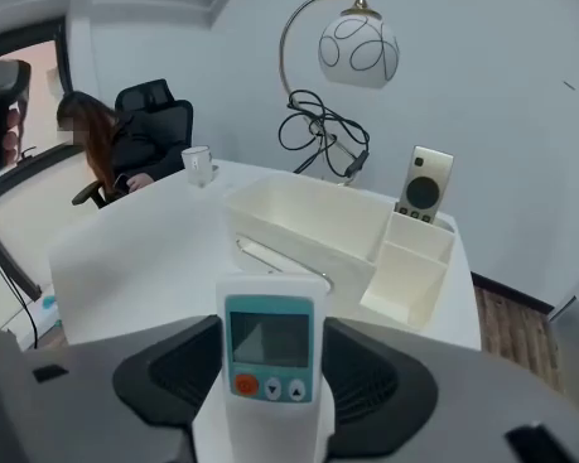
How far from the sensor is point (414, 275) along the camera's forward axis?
0.620 feet

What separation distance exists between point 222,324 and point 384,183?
1.252 metres

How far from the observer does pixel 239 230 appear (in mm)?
218

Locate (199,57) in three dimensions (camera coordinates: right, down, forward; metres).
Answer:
(-0.676, -1.379, 1.075)

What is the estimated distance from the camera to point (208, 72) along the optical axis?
1.171 meters

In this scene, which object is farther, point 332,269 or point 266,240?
point 266,240

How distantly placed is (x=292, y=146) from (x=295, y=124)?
16.3cm

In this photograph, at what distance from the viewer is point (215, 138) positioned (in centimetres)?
153.3

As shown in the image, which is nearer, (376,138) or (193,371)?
(193,371)

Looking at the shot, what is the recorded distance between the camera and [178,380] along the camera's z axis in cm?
5.4

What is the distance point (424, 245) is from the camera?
0.189 meters

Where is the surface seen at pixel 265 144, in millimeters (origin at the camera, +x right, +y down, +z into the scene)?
(-177, -670, 1373)

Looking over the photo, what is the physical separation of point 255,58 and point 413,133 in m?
1.117

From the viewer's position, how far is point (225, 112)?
1.348 m

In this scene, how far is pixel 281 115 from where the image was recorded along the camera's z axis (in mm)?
1176

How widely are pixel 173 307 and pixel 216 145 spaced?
1.710 meters

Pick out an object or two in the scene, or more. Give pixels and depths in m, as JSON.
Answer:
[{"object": "white remote control", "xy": [269, 341], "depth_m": 0.085}]

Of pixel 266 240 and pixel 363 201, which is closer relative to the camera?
pixel 266 240
